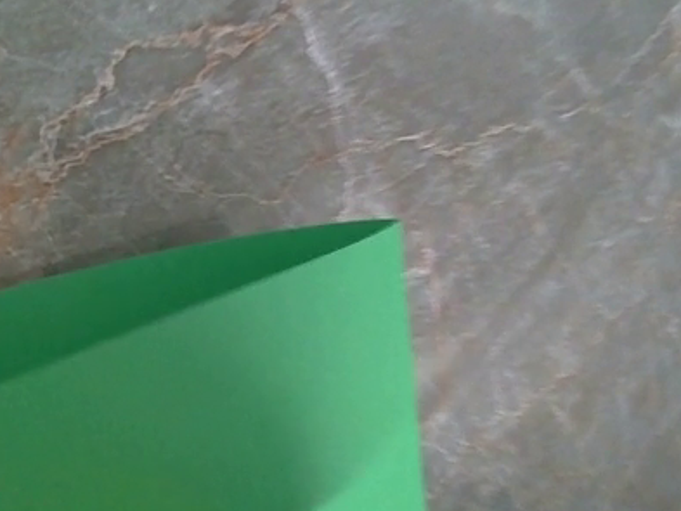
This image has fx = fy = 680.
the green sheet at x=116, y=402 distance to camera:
7.6 cm
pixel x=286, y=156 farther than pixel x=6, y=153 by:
3.0 cm
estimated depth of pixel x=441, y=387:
15.5 cm
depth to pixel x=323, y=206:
13.0 cm
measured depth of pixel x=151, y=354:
8.0 cm
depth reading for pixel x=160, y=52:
10.8 cm
